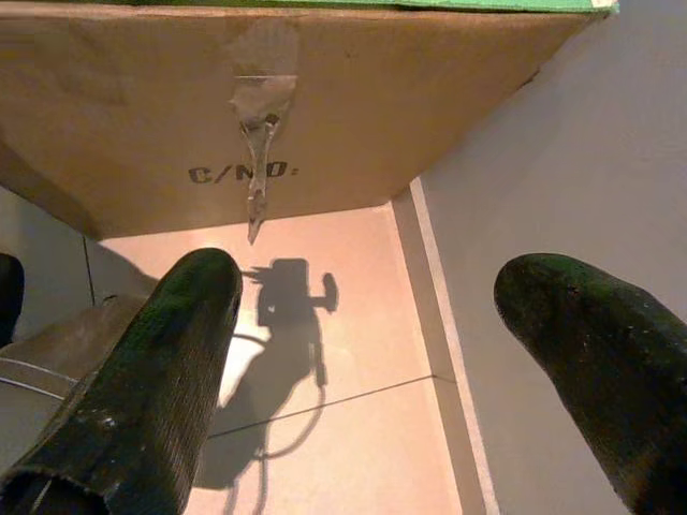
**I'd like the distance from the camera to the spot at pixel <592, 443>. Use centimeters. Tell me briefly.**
From the lens, the spot at pixel <592, 443> is about 7.8 cm away.

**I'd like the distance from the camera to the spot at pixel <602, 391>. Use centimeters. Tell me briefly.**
From the lens, the spot at pixel <602, 391> is about 7.2 cm away.

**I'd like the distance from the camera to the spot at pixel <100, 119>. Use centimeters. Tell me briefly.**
From the lens, the spot at pixel <100, 119> is about 32.7 cm away.

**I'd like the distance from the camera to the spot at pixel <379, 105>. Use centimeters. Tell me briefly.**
From the lens, the spot at pixel <379, 105> is about 38.2 cm away.

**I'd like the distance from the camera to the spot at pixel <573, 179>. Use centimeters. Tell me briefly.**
From the lens, the spot at pixel <573, 179> is about 39.0 cm away.

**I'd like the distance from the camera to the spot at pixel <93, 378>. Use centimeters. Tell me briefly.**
From the lens, the spot at pixel <93, 378> is about 6.1 cm away.

